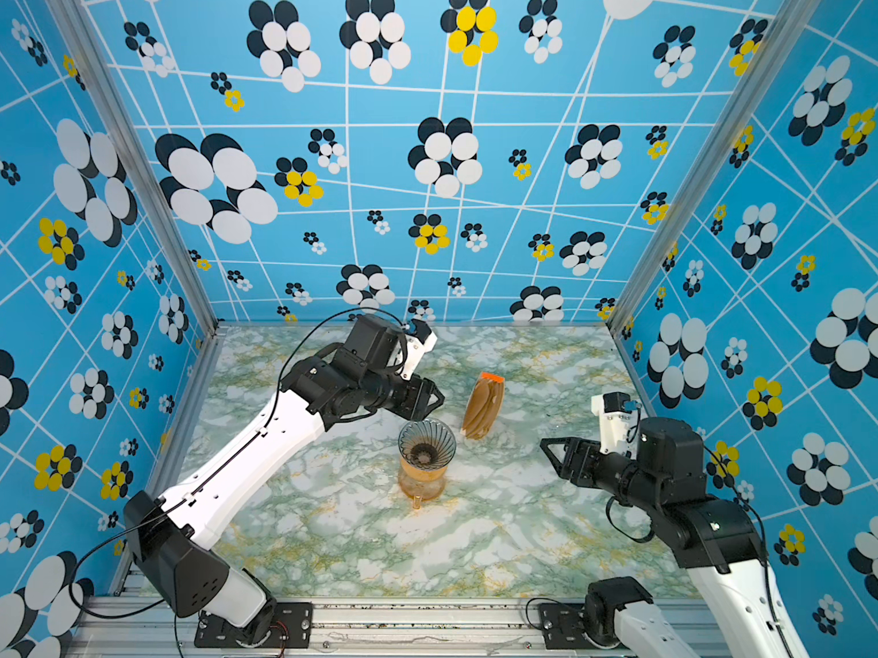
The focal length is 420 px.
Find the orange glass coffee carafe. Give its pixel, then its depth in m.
(426, 491), 0.916 m
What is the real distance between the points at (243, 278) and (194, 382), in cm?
31.5
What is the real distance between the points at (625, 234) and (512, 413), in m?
0.520
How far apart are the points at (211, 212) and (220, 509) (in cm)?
79.9
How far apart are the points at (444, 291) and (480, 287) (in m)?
0.100
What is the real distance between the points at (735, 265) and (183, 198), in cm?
118.2
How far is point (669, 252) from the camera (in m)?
1.036
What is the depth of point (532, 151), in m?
0.903
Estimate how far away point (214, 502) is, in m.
0.426
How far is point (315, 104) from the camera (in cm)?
82.7
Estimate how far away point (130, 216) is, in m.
0.896
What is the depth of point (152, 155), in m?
0.892
